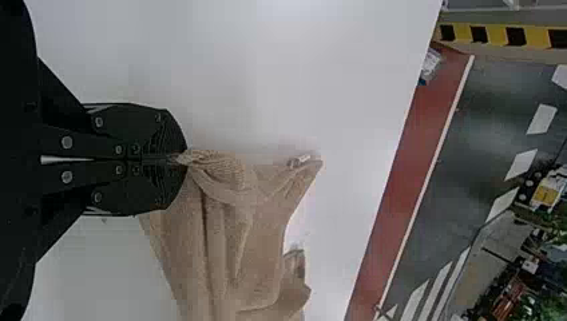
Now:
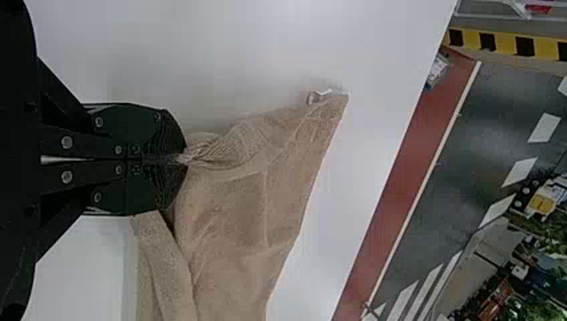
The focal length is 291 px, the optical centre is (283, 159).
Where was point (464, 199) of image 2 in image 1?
[468, 195]
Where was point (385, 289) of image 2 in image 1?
[396, 291]
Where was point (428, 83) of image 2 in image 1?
[422, 78]
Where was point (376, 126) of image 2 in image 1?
[376, 111]
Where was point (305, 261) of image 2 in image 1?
[314, 253]
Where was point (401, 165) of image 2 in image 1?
[402, 163]
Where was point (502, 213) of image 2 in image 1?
[507, 207]
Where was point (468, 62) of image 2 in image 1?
[461, 56]
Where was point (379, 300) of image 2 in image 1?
[390, 302]
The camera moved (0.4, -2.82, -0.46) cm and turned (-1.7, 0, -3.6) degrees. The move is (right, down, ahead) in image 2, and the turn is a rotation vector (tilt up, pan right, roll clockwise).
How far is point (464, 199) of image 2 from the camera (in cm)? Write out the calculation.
In image 1: (468, 195)
Lens distortion: small
Corrected for the turn = (468, 195) rotated by (1.7, 0, 3.6) degrees = (465, 198)
Shift in x = 465 - 464 = 1 px, too small to triangulate
Depth by eye: about 426.0 cm
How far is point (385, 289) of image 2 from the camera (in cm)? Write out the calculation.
In image 1: (396, 291)
Lens distortion: small
Corrected for the turn = (396, 291) rotated by (1.7, 0, 3.6) degrees = (386, 287)
Shift in y = 287 - 289 = -2 px, too small to triangulate
Depth by eye: about 366.7 cm
